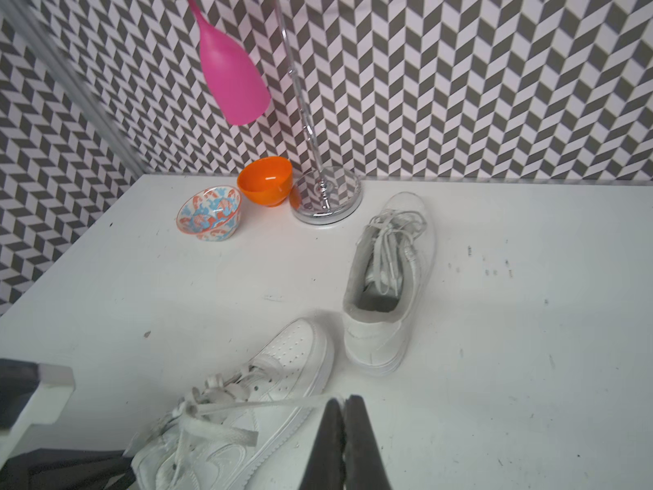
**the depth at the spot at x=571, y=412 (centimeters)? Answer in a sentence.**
The spot at x=571, y=412 has a depth from the camera of 28.3 centimeters.

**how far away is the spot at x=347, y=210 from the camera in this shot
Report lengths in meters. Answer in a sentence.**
The estimated depth of the spot at x=347, y=210 from the camera is 0.514 meters.

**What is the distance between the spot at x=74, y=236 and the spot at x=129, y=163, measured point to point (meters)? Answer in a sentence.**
Taking depth into account, the spot at x=74, y=236 and the spot at x=129, y=163 are 0.212 meters apart.

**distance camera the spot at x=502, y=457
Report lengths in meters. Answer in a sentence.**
The z-distance from the camera to the spot at x=502, y=457 is 0.267 meters.

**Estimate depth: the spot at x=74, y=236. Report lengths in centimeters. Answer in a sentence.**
Relative to the camera, the spot at x=74, y=236 sits at a depth of 61.2 centimeters.

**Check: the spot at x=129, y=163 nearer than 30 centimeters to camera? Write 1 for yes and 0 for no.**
0

